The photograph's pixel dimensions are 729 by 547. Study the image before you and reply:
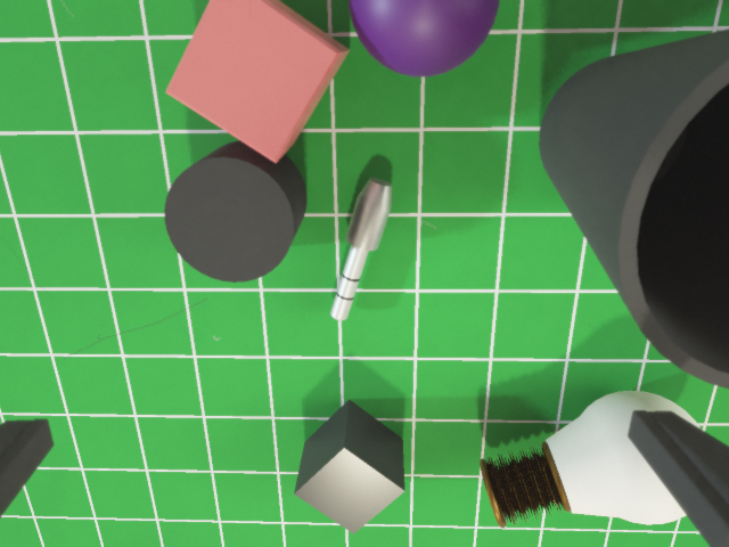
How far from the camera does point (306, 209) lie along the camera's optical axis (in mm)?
192

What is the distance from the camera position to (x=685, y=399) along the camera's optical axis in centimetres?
21.6

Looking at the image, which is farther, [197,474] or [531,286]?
[197,474]

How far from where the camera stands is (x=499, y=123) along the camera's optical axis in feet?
0.587

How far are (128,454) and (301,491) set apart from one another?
0.085 m

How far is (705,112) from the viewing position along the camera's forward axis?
0.163 metres

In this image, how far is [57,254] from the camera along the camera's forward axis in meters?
0.202

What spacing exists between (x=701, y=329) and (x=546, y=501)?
0.105 meters

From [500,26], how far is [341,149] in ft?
0.201

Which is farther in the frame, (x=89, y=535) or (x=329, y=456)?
(x=89, y=535)

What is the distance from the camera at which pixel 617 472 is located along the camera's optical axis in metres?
0.183

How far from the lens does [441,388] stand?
0.219 metres

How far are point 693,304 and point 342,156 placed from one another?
111mm

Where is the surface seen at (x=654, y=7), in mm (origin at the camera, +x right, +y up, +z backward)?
(85, 78, -164)

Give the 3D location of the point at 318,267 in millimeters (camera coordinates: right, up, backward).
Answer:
(-17, 2, -201)

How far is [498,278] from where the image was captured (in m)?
0.200
